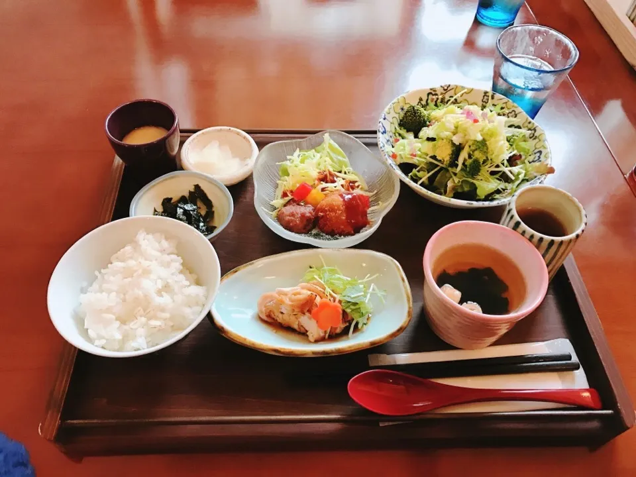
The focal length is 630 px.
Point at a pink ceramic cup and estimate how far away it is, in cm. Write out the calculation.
Pixel: (465, 318)
Edges: (446, 341), (513, 231)
Size in the image = sqrt((513 - 446)**2 + (341 - 231)**2) = 129 px
Real size ~ 9.7 cm
Depth = focal length * real size / size in the image = 630 * 9.7 / 129 = 47.4 cm
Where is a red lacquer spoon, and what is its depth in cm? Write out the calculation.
Pixel: (442, 395)
Edges: (349, 391), (599, 397)
Size in the image = sqrt((599 - 349)**2 + (397 - 391)**2) = 250 px
Real size ~ 18.1 cm
Depth = focal length * real size / size in the image = 630 * 18.1 / 250 = 45.6 cm
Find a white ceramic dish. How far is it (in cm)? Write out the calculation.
Pixel: (291, 274)
Edges: (212, 308), (411, 296)
Size in the image = sqrt((411 - 212)**2 + (308 - 296)**2) = 199 px
Real size ~ 15.9 cm
Depth = focal length * real size / size in the image = 630 * 15.9 / 199 = 50.3 cm
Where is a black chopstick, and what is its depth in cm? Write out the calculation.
Pixel: (451, 368)
Edges: (286, 376), (578, 362)
Size in the image = sqrt((578 - 286)**2 + (376 - 362)**2) = 292 px
Real size ~ 21.9 cm
Depth = focal length * real size / size in the image = 630 * 21.9 / 292 = 47.2 cm
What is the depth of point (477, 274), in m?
0.508
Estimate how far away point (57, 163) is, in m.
0.641
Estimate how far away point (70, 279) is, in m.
0.473
